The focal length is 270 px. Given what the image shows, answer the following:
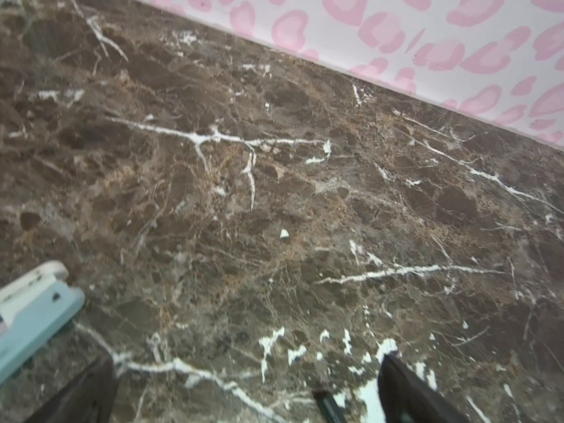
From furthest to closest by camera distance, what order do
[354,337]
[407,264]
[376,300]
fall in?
1. [407,264]
2. [376,300]
3. [354,337]

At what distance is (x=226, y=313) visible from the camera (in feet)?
0.78

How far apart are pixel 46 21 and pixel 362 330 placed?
49.2 cm

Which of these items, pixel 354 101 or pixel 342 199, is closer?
pixel 342 199

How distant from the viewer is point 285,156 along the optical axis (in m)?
0.34

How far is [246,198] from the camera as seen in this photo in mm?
295

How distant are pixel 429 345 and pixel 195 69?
41.3 cm

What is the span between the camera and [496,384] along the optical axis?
1.050 ft

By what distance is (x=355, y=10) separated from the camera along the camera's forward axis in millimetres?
423

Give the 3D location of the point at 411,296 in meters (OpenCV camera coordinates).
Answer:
(0.143, 0.090, 0.327)

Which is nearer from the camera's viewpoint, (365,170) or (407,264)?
(407,264)

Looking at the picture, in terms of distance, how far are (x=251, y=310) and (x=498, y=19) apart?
0.52 m

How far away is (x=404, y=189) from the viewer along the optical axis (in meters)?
0.40

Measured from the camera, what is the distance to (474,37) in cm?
46.5

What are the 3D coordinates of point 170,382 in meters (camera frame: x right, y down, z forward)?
(-0.089, 0.128, 0.200)

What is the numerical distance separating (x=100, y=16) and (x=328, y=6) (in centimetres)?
32.0

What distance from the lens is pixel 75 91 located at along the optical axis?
0.27m

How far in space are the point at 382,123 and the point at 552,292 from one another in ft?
1.02

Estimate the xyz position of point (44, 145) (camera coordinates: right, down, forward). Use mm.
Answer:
(-233, -61, 233)

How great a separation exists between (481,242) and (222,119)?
0.38 m

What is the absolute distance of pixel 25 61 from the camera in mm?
260

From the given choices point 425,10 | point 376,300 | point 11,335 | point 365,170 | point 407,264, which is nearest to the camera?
point 11,335

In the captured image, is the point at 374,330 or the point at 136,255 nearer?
the point at 136,255
